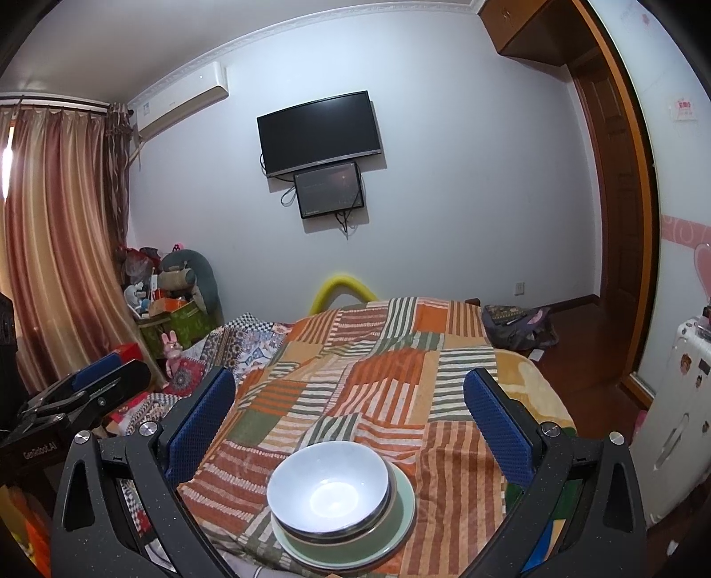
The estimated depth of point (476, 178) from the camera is 1.5 m.
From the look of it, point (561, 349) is 1.3 m from the camera.
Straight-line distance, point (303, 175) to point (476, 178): 1.1 m.
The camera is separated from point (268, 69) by 1.4 m.
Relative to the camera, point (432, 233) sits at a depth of 1.6 m.
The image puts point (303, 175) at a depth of 1.5 m.
